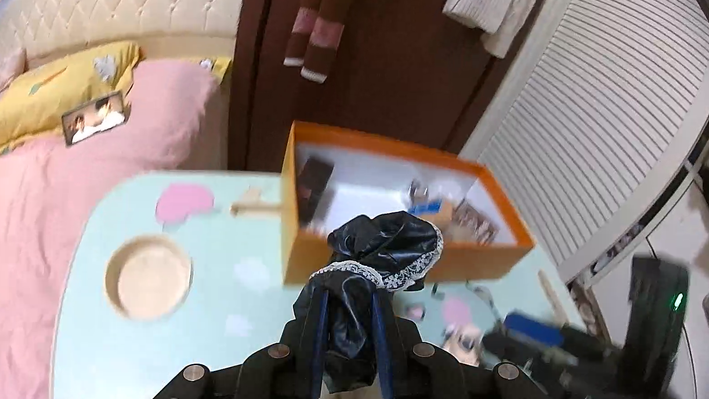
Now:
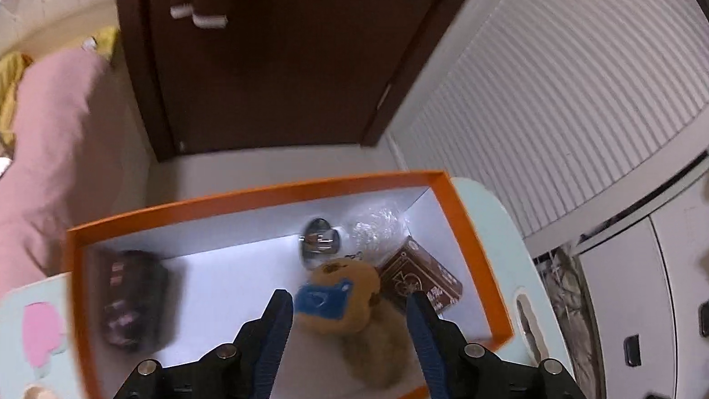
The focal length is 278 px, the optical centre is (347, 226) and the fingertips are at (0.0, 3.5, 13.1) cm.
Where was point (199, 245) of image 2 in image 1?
[349, 176]
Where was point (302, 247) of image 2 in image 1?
[410, 192]
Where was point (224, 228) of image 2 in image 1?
[366, 165]
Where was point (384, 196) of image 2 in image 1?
[453, 175]
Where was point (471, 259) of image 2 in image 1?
[503, 211]
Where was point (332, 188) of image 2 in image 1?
[429, 159]
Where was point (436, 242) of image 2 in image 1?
[482, 208]
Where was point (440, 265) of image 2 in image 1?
[485, 215]
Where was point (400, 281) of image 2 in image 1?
[464, 219]
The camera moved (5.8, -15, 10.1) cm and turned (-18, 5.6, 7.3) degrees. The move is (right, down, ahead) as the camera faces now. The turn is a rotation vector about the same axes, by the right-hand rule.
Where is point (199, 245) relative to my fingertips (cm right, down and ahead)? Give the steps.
In image 1: (349, 176)
Lens distortion: noticeable, but triangulation still works here
Corrected for the turn = (349, 176) rotated by (18, -5.6, -7.3) degrees = (307, 79)
Disparity in y = 79 - 245 = -166 px
Pixels from centre = 79 - 226 = -147 px
Depth = (focal length * move down - pixels from centre * move ahead) / disparity = (278 * (-15) - (-147) * 10.1) / (-166) = (-4170 - (-1484.7)) / (-166) = -2685.3 / (-166) = 16.2 cm
Right of the camera: about -9.5 cm
Down from the camera: about 1.2 cm
From the fingertips = (right, down, depth) - fingertips = (-9.5, 1.2, 16.2) - (0.0, 3.5, 13.1) = (-9.5, -2.3, 3.1) cm
If I closed now, would that point be between the fingertips? no
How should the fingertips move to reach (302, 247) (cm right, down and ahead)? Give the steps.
In image 1: (410, 192)
Lens distortion: small
Corrected for the turn = (410, 192) rotated by (18, -5.6, -7.3) degrees = (375, 91)
Disparity in y = 91 - 247 = -156 px
Pixels from centre = 91 - 226 = -135 px
Depth = (focal length * move down - pixels from centre * move ahead) / disparity = (278 * (-15) - (-135) * 10.1) / (-156) = (-4170 - (-1363.5)) / (-156) = -2806.5 / (-156) = 18.0 cm
Right of the camera = (x - centre x) * depth / focal length = (302 - 347) * 18.0 / 278 = -2.9 cm
Down from the camera = (y - centre y) * depth / focal length = (247 - 226) * 18.0 / 278 = 1.4 cm
From the fingertips = (right, down, depth) - fingertips = (-2.9, 1.4, 18.0) - (0.0, 3.5, 13.1) = (-2.9, -2.1, 4.9) cm
If I closed now, would that point be between the fingertips? no
